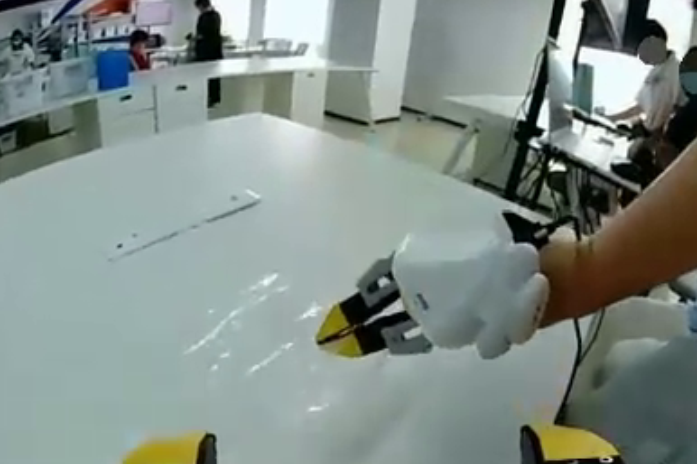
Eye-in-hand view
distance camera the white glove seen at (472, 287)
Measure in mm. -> 186 mm
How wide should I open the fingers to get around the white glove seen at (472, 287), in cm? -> 7.2 cm
